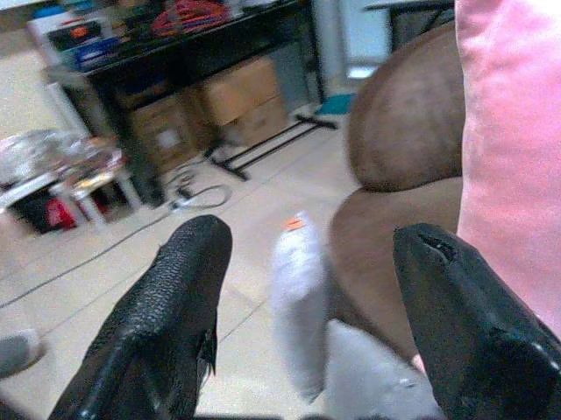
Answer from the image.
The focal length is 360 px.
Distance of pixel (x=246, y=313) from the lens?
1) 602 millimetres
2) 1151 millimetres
2
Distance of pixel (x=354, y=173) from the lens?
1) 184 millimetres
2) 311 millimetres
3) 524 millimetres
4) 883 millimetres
4
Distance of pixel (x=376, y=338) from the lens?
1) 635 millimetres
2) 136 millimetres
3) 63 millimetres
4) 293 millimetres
1
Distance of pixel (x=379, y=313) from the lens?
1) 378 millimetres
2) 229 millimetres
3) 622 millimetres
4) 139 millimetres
3
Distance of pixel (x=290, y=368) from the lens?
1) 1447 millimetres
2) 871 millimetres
2
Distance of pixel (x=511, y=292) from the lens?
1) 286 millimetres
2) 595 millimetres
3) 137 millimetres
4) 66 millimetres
4
